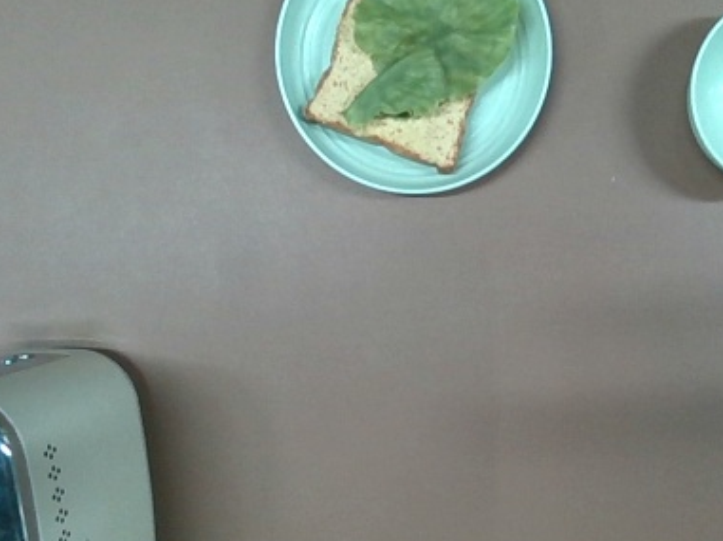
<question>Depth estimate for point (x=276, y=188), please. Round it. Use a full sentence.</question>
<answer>The camera is separated from point (x=276, y=188) by 57 centimeters.</answer>
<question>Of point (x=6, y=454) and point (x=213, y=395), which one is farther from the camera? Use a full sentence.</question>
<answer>Of point (x=213, y=395) and point (x=6, y=454), the more distant from the viewpoint is point (x=213, y=395).</answer>
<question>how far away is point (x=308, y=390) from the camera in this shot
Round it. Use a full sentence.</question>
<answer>The camera sees point (x=308, y=390) at a depth of 58 centimeters.</answer>
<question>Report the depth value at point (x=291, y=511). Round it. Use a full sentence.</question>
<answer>The picture puts point (x=291, y=511) at a depth of 58 centimeters.</answer>
